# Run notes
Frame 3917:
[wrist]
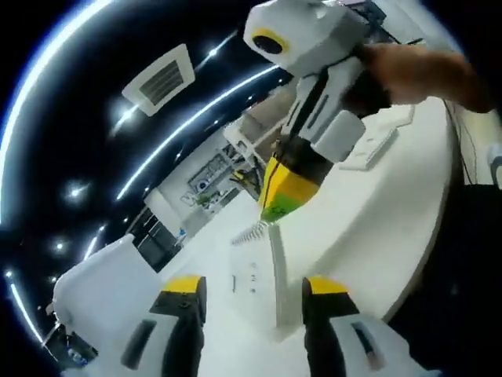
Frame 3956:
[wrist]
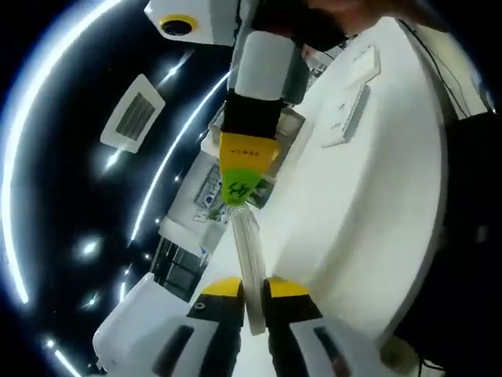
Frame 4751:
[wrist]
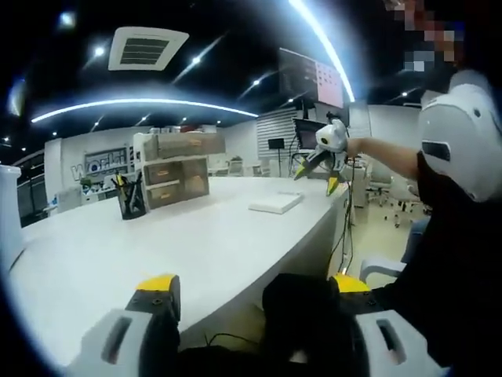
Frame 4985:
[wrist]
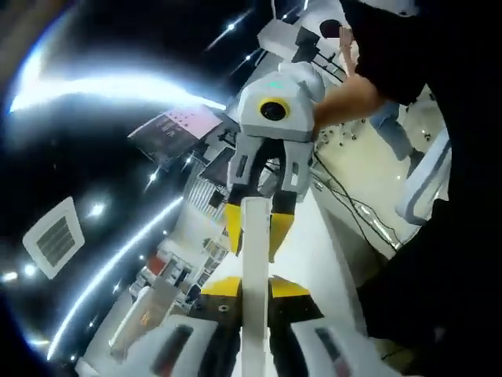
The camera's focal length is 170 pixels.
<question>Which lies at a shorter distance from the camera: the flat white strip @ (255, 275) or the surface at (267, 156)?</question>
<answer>flat white strip @ (255, 275)</answer>
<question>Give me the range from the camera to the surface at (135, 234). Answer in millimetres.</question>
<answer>3387</answer>
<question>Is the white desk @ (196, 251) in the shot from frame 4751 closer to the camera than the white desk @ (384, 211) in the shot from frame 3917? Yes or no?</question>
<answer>no</answer>
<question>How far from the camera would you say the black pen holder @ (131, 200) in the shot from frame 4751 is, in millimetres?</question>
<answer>368</answer>
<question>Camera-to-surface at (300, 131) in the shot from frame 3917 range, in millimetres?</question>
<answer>94</answer>
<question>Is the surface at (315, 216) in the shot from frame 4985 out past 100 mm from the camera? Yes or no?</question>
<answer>yes</answer>
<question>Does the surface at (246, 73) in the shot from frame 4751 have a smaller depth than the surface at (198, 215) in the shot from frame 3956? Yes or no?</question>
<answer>yes</answer>
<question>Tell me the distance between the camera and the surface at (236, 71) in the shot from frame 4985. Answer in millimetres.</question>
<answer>3409</answer>
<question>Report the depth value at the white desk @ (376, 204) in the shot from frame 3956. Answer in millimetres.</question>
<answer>99</answer>
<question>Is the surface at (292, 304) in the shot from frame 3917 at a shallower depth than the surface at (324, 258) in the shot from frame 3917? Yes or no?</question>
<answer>yes</answer>
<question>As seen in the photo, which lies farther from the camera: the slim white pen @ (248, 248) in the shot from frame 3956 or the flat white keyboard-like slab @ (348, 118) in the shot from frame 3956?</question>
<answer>flat white keyboard-like slab</answer>
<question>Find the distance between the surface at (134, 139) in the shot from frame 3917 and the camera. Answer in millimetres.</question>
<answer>2457</answer>
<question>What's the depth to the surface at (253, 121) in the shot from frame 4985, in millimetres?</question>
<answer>144</answer>
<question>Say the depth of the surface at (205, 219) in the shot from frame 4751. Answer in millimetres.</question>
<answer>342</answer>
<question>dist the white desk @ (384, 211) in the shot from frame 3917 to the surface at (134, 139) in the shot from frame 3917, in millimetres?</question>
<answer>3603</answer>
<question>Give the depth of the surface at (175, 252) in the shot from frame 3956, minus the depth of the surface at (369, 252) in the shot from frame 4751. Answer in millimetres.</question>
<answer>3619</answer>
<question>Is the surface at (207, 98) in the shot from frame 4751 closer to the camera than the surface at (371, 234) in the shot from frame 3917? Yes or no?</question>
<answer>no</answer>
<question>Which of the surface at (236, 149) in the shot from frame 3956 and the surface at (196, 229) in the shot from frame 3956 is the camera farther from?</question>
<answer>surface at (196, 229) in the shot from frame 3956</answer>
